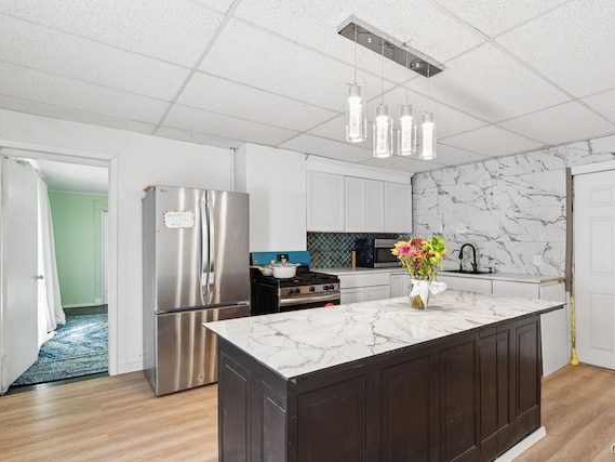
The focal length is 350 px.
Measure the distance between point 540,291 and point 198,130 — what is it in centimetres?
381

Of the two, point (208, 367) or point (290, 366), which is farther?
point (208, 367)

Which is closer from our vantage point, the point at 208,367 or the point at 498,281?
the point at 208,367

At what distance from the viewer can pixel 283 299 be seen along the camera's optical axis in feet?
11.4

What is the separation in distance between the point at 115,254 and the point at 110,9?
2386mm

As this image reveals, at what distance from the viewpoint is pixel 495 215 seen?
458cm

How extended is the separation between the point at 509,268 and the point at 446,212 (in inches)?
45.5

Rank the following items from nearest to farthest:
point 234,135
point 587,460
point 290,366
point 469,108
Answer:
1. point 290,366
2. point 587,460
3. point 469,108
4. point 234,135

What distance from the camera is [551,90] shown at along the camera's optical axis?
2519mm

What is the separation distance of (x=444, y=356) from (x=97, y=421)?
8.23 ft

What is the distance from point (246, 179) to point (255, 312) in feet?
4.89

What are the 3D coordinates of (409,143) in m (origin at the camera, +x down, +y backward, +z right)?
(-0.50, -2.01, 0.58)

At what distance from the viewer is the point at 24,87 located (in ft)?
8.17

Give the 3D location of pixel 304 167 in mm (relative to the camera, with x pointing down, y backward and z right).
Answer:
(-790, -4332, -41)

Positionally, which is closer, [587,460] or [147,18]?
[147,18]

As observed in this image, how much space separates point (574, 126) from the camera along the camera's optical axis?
10.8ft

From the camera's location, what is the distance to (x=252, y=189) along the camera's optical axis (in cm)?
393

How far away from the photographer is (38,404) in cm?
283

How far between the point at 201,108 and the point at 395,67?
1.59 m

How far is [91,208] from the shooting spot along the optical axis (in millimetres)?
7215

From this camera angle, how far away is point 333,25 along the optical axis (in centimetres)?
178

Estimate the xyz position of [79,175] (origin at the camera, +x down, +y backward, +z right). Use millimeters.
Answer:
(-865, -5482, -3579)

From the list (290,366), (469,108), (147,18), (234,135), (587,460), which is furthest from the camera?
(234,135)
